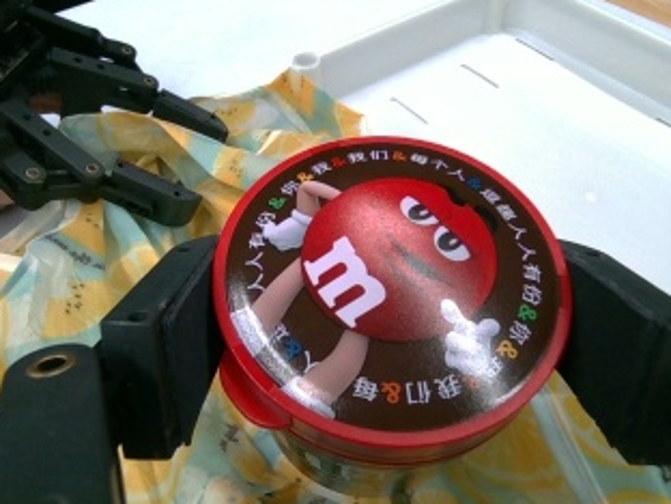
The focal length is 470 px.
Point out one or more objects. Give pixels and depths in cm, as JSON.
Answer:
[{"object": "tray", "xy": [637, 57], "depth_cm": 28.7}, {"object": "round red tin", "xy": [392, 272], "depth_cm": 8.5}]

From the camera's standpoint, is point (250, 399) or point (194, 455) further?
point (194, 455)

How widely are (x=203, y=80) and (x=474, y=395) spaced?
323mm

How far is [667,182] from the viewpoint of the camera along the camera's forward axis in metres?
0.254

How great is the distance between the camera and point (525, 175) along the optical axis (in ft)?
0.862

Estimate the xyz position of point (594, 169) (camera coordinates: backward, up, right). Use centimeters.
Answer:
(-26.3, 4.7, 14.8)

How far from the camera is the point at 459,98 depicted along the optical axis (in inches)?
12.00

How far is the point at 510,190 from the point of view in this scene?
96 mm

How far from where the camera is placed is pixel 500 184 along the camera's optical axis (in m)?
0.097

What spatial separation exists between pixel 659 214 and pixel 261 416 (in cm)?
24.9

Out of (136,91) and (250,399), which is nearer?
(250,399)

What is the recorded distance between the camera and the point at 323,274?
0.279 ft

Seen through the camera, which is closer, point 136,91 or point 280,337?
point 280,337

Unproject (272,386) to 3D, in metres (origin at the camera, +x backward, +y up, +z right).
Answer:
(-0.075, -0.022, -0.010)

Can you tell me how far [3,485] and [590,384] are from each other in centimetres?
8.7

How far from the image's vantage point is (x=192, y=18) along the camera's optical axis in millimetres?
392

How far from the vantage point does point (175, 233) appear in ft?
0.758

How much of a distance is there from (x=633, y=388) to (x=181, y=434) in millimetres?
72
